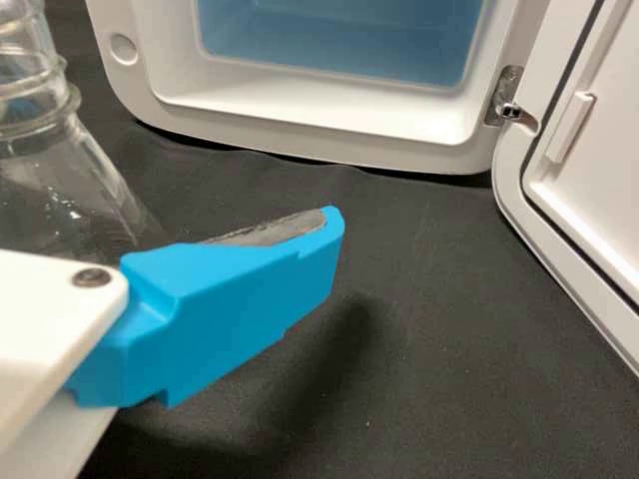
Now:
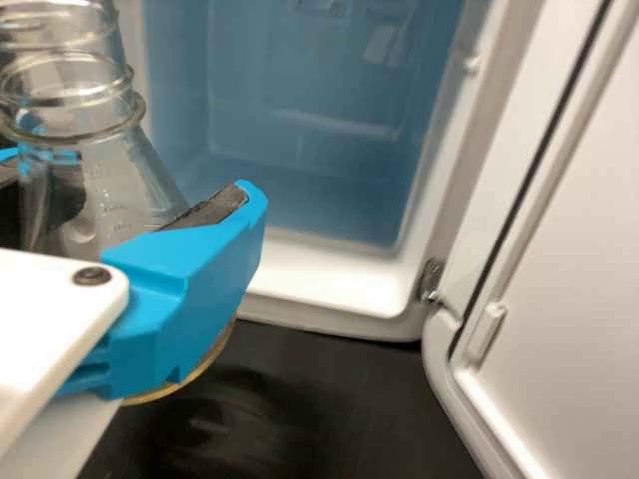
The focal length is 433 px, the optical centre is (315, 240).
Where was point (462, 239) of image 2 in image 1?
[546, 30]
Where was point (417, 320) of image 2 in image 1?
[486, 148]
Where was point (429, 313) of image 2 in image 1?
[501, 132]
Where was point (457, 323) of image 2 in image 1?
[535, 131]
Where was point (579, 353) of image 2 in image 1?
out of view
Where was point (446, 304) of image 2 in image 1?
[523, 111]
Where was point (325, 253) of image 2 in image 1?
[383, 93]
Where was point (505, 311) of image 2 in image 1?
[594, 99]
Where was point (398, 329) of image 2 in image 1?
[463, 160]
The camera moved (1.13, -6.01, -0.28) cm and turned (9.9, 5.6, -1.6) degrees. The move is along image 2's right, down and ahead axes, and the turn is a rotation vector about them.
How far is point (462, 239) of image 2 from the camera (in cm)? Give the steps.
Same point in image 1: (546, 30)
Lens distortion: small
Corrected for the turn = (546, 30) rotated by (-9.9, -5.6, 1.6) degrees = (486, 128)
Disparity in y = 128 - 239 = -111 px
Pixels from centre = 128 - 240 = -112 px
Depth = (focal length * move down - pixels from centre * move ahead) / disparity = (433 * (-6.01) - (-112) * (-0.28)) / (-111) = (-2602.33 - 31.36) / (-111) = -2633.69 / (-111) = 23.7 cm
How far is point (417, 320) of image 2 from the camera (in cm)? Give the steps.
Same point in image 1: (486, 148)
Lens distortion: small
Corrected for the turn = (486, 148) rotated by (-9.9, -5.6, 1.6) degrees = (437, 230)
Disparity in y = 230 - 320 = -90 px
Pixels from centre = 230 - 240 = -10 px
Depth = (focal length * move down - pixels from centre * move ahead) / disparity = (433 * (-6.01) - (-10) * (-0.28)) / (-90) = (-2602.33 - 2.8) / (-90) = -2605.13 / (-90) = 28.9 cm
